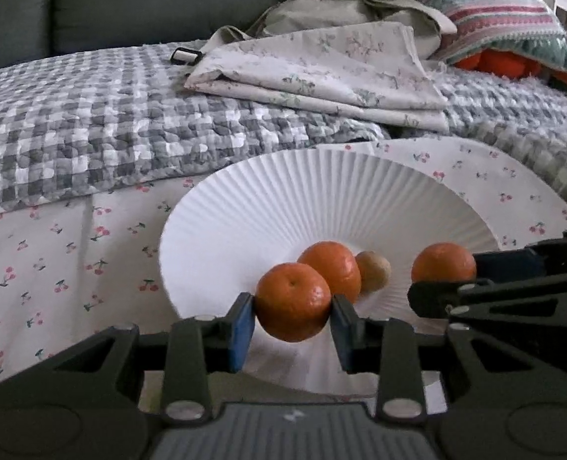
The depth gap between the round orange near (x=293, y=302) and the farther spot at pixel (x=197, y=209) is 3.9 in.
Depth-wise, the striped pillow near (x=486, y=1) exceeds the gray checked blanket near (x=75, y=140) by 6.4 in.
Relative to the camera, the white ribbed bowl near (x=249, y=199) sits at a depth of 10.6 in.
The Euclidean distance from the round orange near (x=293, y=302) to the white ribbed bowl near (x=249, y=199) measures 5.5 in.
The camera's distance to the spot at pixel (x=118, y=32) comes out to 25.6 in.
